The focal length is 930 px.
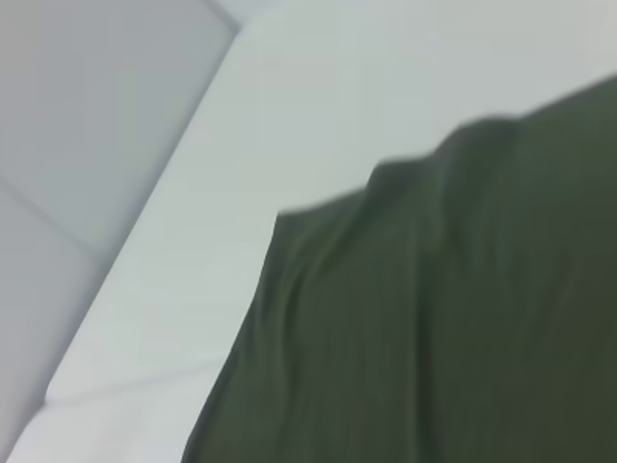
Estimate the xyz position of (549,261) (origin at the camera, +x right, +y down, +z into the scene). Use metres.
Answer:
(0.127, 0.016, 0.506)

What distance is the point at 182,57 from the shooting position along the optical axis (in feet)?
4.020

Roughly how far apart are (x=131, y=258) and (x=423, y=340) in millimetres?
569

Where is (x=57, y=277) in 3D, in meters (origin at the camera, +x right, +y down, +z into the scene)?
(-0.280, 0.051, 1.029)

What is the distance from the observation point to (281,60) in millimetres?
1072

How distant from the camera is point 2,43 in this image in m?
1.041

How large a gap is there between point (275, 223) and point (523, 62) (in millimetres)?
252

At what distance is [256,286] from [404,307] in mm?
202

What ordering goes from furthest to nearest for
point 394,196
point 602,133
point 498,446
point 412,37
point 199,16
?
point 199,16 > point 412,37 > point 394,196 > point 602,133 > point 498,446

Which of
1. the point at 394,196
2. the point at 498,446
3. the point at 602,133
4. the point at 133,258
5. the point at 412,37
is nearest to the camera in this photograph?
the point at 498,446

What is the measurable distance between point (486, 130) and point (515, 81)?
4.5 cm

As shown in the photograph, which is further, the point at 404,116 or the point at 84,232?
the point at 84,232

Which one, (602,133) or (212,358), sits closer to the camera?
(602,133)

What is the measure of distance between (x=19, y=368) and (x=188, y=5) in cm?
54.8

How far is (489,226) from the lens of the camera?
1.857 ft

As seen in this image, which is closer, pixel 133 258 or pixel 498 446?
pixel 498 446

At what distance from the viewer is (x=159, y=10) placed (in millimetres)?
1213

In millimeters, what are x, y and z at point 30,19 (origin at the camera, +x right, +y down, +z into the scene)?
(-324, -247, 1074)

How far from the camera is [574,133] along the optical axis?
0.565 metres

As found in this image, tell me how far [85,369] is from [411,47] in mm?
452

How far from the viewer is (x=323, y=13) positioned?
107.2 cm

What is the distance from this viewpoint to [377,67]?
0.854 meters

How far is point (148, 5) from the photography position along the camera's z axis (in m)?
1.202
